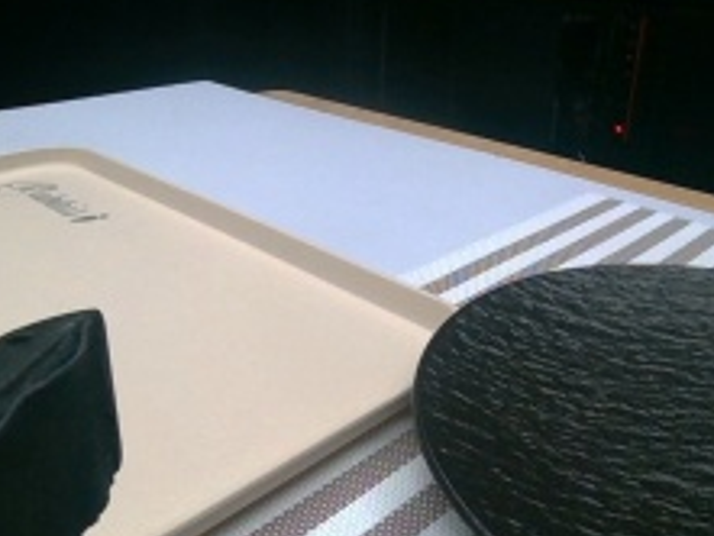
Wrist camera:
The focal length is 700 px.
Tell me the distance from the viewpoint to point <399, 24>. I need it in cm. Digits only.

156

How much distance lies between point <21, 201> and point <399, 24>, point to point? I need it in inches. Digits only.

50

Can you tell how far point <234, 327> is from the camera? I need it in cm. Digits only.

30

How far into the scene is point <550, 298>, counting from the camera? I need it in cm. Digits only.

28

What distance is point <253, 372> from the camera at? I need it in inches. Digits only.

10

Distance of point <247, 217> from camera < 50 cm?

yes

